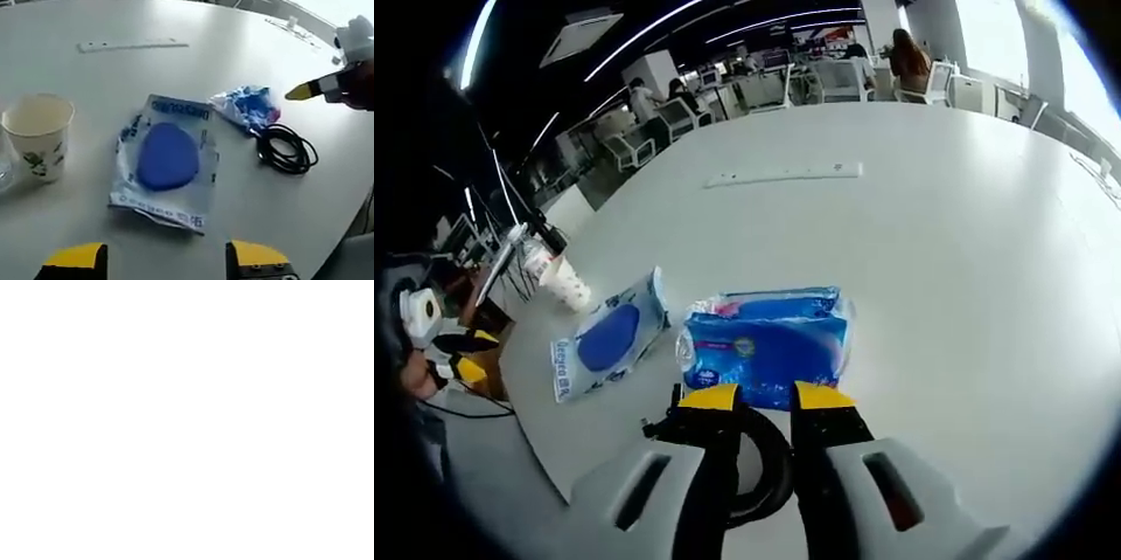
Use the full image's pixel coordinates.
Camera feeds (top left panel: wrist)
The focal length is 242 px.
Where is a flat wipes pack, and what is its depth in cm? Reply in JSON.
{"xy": [187, 204], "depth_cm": 25.7}
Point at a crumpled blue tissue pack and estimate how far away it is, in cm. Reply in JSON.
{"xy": [246, 105], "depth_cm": 40.8}
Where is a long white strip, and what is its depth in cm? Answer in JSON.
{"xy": [134, 45], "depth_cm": 54.7}
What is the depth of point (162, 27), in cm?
68.4
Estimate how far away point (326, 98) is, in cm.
31.9
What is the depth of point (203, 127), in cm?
35.1
